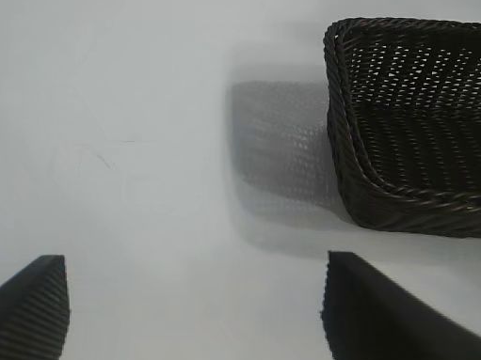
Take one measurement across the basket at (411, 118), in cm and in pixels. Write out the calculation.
Actual span ≈ 18.8 cm
Edges: (409, 19), (409, 231)
Span in pixels = 231 − 19 = 212 px
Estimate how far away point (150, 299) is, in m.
0.36
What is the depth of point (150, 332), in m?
0.35
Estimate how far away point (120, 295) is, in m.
0.36
